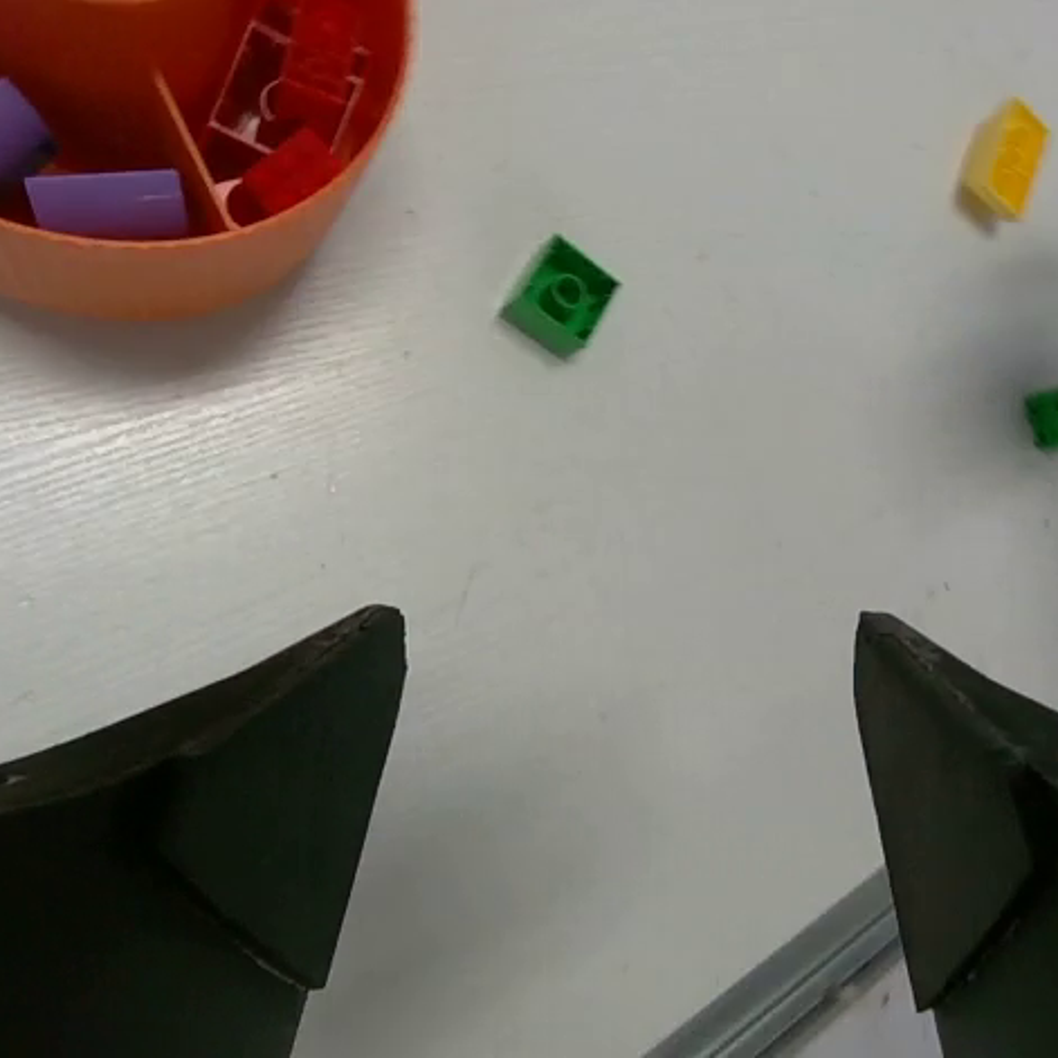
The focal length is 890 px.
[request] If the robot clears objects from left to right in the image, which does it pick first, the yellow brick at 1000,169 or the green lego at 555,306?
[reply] the green lego
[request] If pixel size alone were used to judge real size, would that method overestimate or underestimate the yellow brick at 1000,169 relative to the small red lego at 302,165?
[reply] underestimate
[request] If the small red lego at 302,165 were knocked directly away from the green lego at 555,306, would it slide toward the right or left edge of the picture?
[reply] left
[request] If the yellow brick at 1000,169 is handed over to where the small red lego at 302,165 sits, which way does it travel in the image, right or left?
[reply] left
